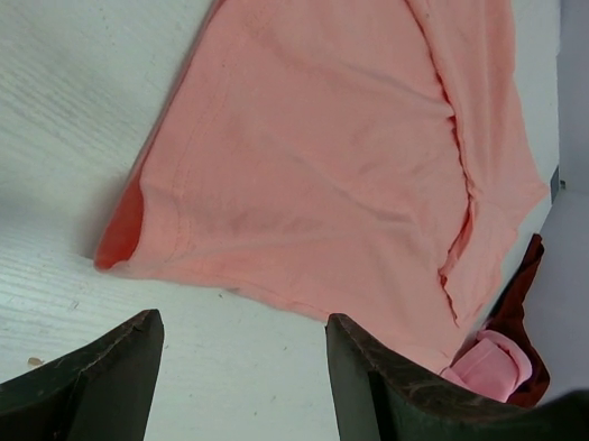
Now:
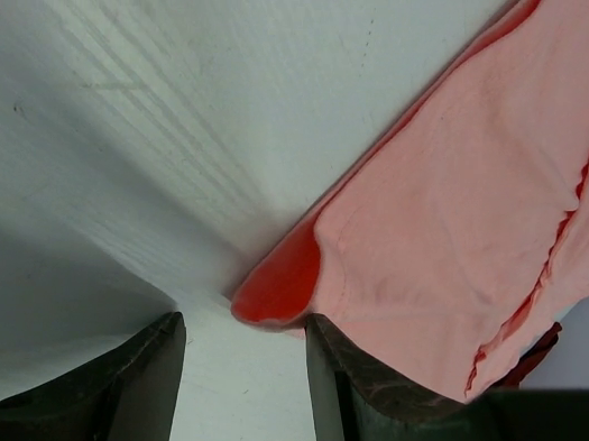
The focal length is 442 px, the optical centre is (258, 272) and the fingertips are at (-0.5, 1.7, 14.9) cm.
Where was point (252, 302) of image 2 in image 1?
[109, 254]
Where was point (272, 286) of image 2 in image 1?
[123, 238]
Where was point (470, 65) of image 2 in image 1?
[221, 17]
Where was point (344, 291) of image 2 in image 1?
[181, 225]
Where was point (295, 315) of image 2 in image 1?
[133, 253]
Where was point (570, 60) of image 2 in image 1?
out of view
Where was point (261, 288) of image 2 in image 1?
[116, 242]
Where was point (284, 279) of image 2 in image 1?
[130, 228]
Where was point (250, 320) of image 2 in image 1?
[106, 269]
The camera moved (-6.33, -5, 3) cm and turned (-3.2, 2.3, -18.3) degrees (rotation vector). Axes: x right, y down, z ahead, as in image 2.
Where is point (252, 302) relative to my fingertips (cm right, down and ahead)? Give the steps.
Match in image 1: (109, 254)
Lens distortion: small
Without the rotation = (109, 254) rotated by (3.2, -2.3, 18.3) degrees = (106, 179)
Disparity in x = 106 - 252 = -146 px
Pixels from centre = 106 - 258 = -152 px
Depth = (focal length · move right - pixels from centre · move ahead) / disparity = (442 · (-6.33) - (-152) · 3) / (-146) = (-2797.86 - (-456)) / (-146) = -2341.86 / (-146) = 16.0 cm
Right of the camera = (x - centre x) · depth / focal length = (252 - 258) · 16.0 / 442 = -0.2 cm
Down from the camera = (y - centre y) · depth / focal length = (302 - 272) · 16.0 / 442 = 1.1 cm
Offset = (right, down, depth) - fingertips = (-0.2, 1.1, 16.0) - (-0.5, 1.7, 14.9) = (0.3, -0.6, 1.1) cm
Would the fingertips close on that exact spot? maybe
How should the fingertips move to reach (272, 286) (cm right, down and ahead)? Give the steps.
Match in image 1: (123, 238)
Lens distortion: small
Without the rotation = (123, 238) rotated by (3.2, -2.3, 18.3) degrees = (124, 168)
Disparity in x = 124 - 272 = -148 px
Pixels from centre = 124 - 258 = -134 px
Depth = (focal length · move right - pixels from centre · move ahead) / disparity = (442 · (-6.33) - (-134) · 3) / (-148) = (-2797.86 - (-402)) / (-148) = -2395.86 / (-148) = 16.2 cm
Right of the camera = (x - centre x) · depth / focal length = (272 - 258) · 16.2 / 442 = 0.5 cm
Down from the camera = (y - centre y) · depth / focal length = (286 - 272) · 16.2 / 442 = 0.5 cm
Offset = (right, down, depth) - fingertips = (0.5, 0.5, 16.2) - (-0.5, 1.7, 14.9) = (1.0, -1.2, 1.3) cm
Would the fingertips close on that exact spot? no
